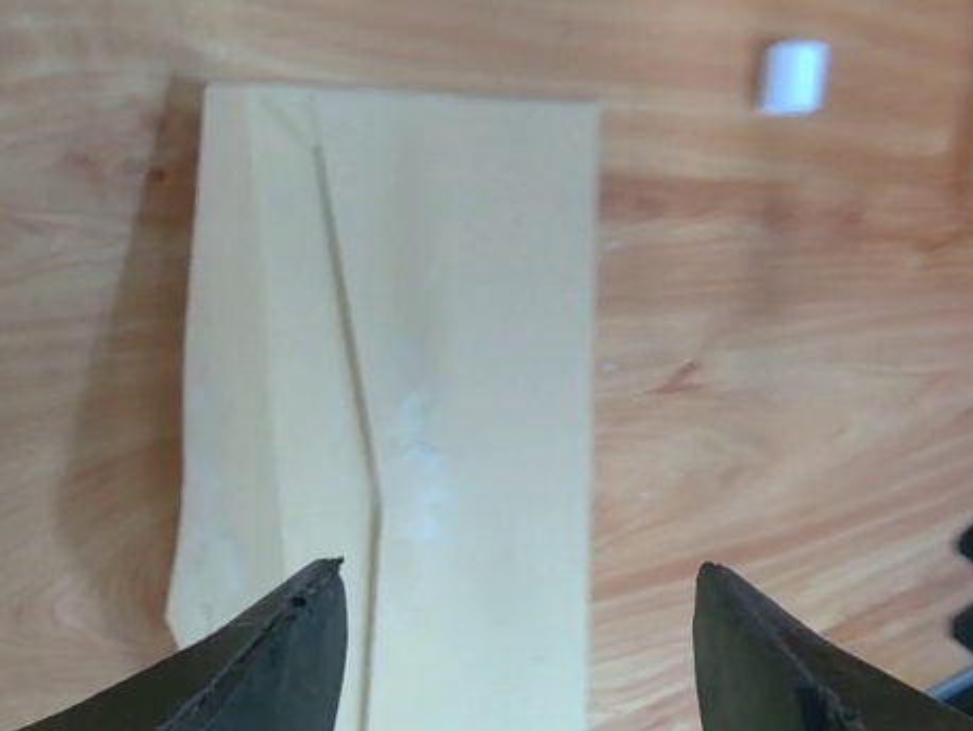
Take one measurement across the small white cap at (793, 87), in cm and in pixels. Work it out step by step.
Real size ≈ 2.3 cm
Edges: (793, 41), (793, 113)
Size in the image = 113 − 41 = 72 px
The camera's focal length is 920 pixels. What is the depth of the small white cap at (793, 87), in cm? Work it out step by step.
Distance = focal length × real size / size in the image = 920 × 2.3 / 72 = 29.4 cm
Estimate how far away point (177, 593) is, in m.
0.238
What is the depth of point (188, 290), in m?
0.221
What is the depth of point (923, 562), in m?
0.486
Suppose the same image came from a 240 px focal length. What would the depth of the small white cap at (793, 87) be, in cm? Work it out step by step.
Distance = focal length × real size / size in the image = 240 × 2.3 / 72 = 7.7 cm
